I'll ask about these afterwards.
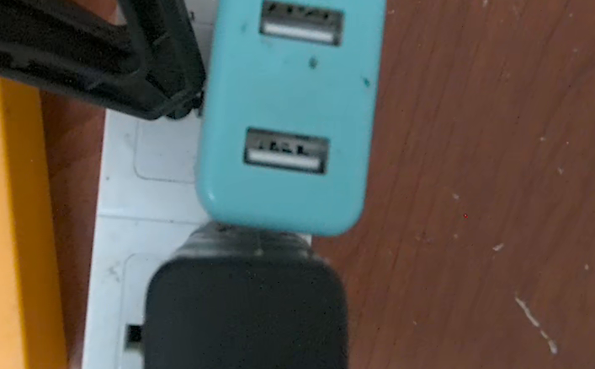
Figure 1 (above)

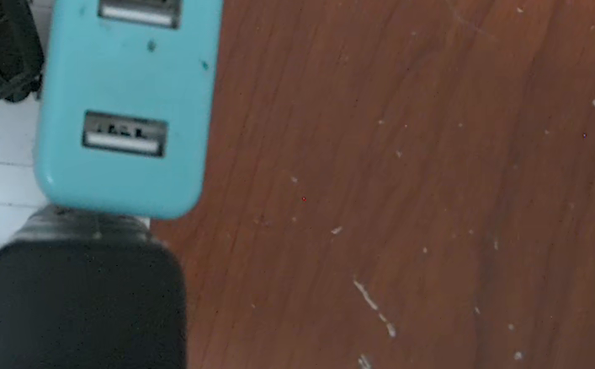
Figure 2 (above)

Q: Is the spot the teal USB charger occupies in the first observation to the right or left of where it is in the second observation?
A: right
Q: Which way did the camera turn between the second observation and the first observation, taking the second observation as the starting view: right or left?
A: left
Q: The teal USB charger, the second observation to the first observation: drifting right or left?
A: right
